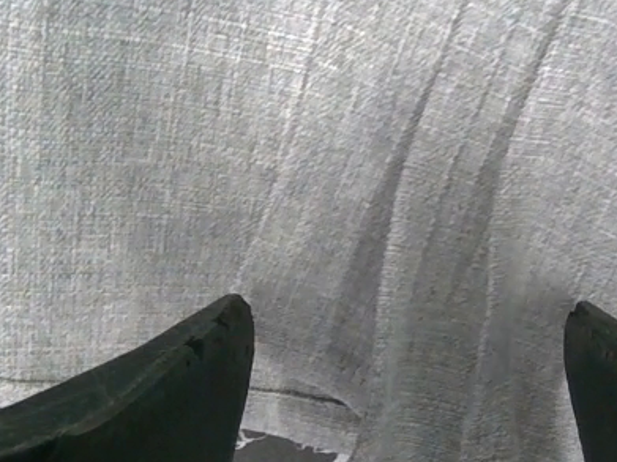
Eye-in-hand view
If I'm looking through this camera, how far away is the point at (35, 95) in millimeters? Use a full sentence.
Looking through the camera, the point at (35, 95) is about 140 mm away.
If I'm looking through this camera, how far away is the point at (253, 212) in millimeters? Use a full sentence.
Looking through the camera, the point at (253, 212) is about 156 mm away.
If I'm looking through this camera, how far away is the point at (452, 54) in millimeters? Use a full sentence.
Looking through the camera, the point at (452, 54) is about 135 mm away.
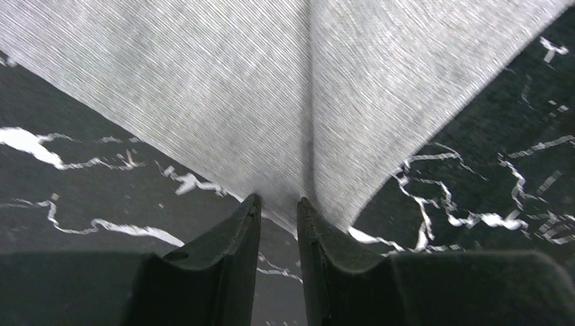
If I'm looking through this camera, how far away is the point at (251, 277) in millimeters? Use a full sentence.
Looking through the camera, the point at (251, 277) is about 121 mm away.
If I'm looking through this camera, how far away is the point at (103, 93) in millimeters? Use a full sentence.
Looking through the camera, the point at (103, 93) is about 119 mm away.
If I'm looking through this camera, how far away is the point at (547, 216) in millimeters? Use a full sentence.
Looking through the camera, the point at (547, 216) is about 189 mm away.
